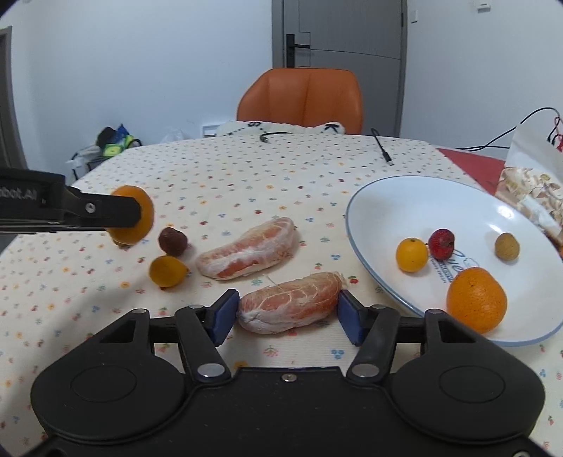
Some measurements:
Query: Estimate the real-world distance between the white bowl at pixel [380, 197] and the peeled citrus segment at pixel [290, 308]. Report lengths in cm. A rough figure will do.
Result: approx. 15 centimeters
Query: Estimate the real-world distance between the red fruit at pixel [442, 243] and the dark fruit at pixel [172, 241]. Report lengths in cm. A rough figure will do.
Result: approx. 22 centimeters
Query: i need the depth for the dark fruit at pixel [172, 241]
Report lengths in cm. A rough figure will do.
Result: approx. 20 centimeters
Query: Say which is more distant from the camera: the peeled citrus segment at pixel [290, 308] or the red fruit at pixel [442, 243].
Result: the red fruit
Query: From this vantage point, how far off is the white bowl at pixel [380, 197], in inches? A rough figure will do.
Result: approx. 9 inches
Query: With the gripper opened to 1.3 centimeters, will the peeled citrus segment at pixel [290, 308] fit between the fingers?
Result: no
